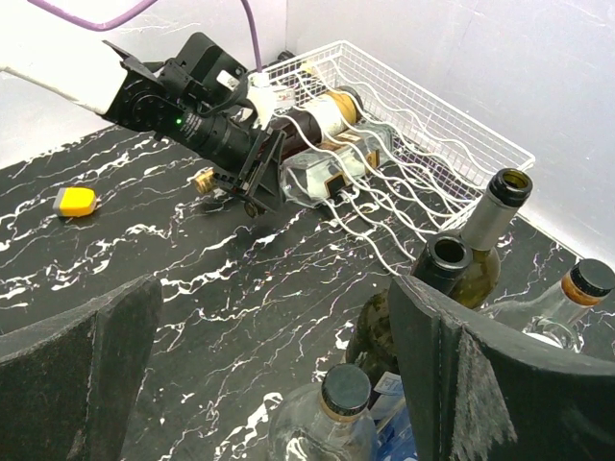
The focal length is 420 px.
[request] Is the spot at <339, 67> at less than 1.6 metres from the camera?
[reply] yep
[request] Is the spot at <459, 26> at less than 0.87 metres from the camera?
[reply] yep
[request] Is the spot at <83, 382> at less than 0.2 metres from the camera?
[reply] yep
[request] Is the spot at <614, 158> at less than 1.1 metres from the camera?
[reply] yep
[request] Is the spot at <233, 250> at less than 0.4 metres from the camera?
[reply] nope
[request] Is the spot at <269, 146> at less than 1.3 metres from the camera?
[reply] yep
